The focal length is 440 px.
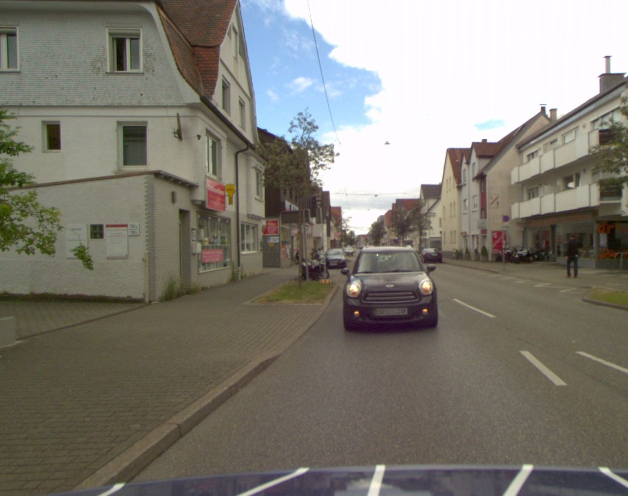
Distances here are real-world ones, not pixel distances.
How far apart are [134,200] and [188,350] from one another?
19.9ft

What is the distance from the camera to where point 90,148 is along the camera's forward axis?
48.9 feet

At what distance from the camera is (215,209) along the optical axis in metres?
16.1

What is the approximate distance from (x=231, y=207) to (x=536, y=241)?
24.5 metres

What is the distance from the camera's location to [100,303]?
12.4 metres

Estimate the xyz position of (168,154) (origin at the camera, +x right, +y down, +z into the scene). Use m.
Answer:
(-4.40, -2.95, 14.65)

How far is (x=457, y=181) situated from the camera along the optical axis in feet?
141

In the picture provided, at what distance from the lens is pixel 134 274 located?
12.7m

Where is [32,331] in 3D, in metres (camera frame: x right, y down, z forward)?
(-5.29, 1.62, 9.40)

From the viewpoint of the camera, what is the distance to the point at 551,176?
27.8 m

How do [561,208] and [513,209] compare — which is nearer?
[561,208]

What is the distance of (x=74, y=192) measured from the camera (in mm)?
12569

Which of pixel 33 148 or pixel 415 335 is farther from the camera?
pixel 33 148

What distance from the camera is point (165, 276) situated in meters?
12.8

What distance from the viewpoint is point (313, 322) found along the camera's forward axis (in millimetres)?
9787

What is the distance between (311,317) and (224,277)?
825cm

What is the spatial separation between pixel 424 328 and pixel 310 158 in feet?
26.0

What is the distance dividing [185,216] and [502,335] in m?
10.6

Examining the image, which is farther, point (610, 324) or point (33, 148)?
point (33, 148)

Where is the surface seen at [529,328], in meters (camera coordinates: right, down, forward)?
(4.24, 1.58, 7.95)

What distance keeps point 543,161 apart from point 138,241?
81.1ft

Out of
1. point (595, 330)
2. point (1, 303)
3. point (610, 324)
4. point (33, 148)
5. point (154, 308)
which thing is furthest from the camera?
point (33, 148)

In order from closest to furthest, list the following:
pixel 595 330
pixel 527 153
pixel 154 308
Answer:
1. pixel 595 330
2. pixel 154 308
3. pixel 527 153
